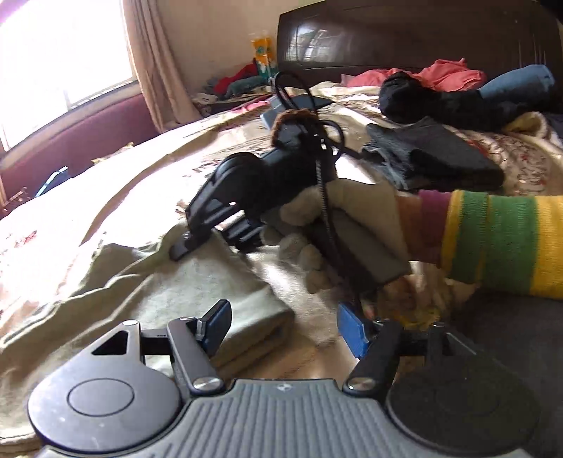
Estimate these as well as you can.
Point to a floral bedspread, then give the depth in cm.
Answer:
[147, 169], 56.4cm
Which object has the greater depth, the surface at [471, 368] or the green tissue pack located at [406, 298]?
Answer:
No green tissue pack in this image
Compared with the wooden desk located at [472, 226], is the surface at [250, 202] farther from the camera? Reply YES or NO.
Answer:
No wooden desk in view
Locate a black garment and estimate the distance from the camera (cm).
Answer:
[422, 102], 50.6cm
